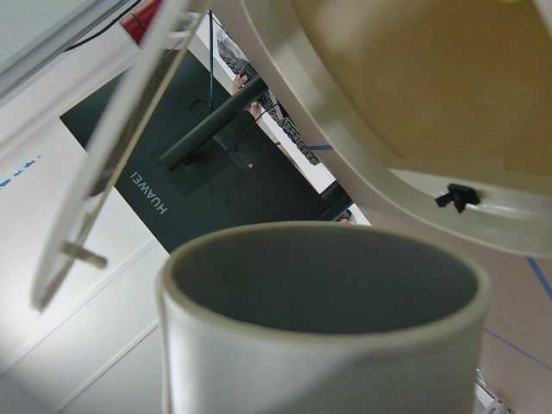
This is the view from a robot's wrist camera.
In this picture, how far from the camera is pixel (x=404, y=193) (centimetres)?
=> 17.0
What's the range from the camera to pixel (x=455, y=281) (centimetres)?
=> 12.8
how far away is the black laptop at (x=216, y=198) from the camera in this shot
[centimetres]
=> 81.6
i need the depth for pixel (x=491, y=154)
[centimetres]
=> 13.9
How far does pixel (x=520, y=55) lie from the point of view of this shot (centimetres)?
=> 14.7
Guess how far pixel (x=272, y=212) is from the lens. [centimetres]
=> 82.1
